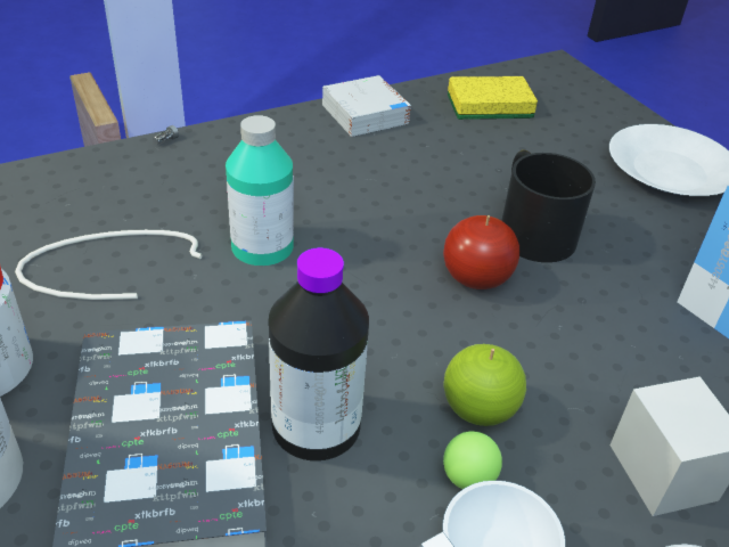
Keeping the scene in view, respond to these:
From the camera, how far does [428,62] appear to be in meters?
2.886

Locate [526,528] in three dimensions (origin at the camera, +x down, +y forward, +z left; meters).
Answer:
(0.179, 0.559, -0.114)

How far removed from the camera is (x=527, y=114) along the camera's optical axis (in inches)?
39.64

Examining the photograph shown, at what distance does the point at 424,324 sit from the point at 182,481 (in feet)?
0.867

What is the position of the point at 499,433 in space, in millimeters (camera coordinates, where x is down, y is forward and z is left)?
(127, 632, -107)

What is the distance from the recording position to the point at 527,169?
810 mm

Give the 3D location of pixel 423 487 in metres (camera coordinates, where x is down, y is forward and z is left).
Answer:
(0.159, 0.591, -0.044)

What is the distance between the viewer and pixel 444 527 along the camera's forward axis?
53.2cm

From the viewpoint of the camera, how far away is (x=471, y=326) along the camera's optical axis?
0.722 metres

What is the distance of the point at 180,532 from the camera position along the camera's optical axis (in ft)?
1.724

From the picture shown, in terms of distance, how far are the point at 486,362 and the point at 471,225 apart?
0.167m

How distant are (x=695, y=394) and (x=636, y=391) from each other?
0.044 metres

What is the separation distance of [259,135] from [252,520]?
1.068ft

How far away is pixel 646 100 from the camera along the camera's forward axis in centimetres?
275.9

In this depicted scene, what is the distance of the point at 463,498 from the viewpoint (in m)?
0.553

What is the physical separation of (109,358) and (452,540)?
0.302 m

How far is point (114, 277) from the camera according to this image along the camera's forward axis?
2.444 feet
